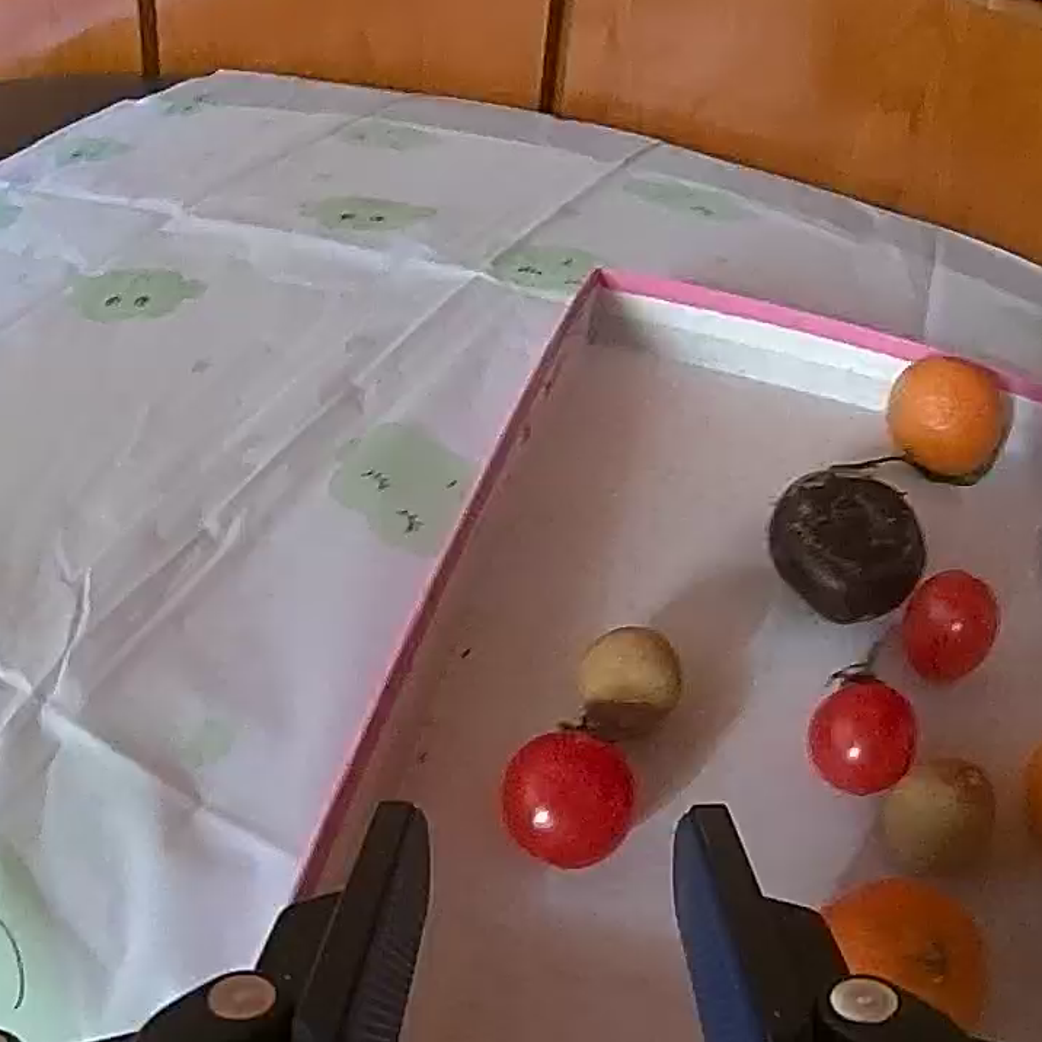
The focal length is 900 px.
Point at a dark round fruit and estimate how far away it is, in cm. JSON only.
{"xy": [847, 546], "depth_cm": 22.6}
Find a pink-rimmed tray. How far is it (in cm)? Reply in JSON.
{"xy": [448, 587], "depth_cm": 20.9}
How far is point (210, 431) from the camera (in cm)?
27.7
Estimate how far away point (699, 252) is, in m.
0.390
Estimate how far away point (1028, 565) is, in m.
0.264
